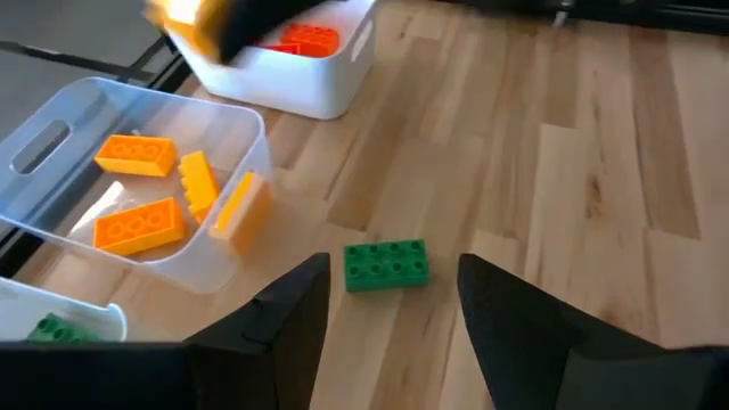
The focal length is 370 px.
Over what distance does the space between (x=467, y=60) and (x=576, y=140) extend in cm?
15.9

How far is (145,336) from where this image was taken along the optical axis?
282mm

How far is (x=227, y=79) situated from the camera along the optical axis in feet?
1.292

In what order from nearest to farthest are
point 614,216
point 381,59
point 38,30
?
point 614,216 → point 381,59 → point 38,30

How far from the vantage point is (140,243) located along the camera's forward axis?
30.4 centimetres

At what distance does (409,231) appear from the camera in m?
0.320

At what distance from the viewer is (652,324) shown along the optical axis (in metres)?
0.266

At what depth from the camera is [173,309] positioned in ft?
0.961

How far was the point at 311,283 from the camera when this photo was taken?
0.271 feet

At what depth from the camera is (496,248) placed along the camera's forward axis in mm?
306

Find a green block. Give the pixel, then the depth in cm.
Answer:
[387, 264], 28.2 cm

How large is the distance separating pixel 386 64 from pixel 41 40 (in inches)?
105.13

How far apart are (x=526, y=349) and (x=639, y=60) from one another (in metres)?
0.493

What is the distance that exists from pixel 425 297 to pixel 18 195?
13.52 inches

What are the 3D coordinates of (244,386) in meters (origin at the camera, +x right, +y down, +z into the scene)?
(-0.016, 0.023, 0.047)

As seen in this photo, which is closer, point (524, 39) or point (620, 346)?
point (620, 346)

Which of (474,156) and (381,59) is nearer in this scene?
(474,156)

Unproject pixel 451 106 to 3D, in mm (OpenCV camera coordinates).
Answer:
(91, -110, 399)
